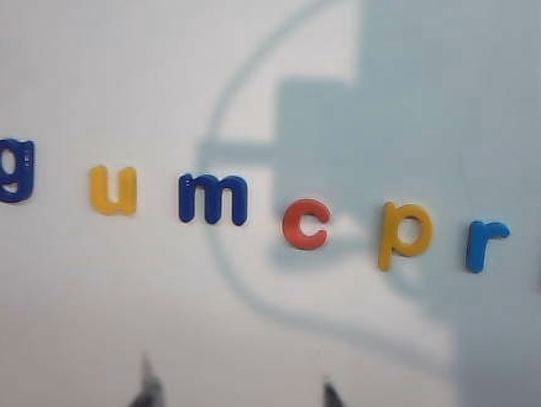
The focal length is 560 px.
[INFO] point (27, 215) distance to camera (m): 0.30
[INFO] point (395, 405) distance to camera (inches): 11
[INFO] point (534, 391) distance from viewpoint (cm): 27
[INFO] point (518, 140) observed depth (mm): 247
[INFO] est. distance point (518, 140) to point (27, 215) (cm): 24
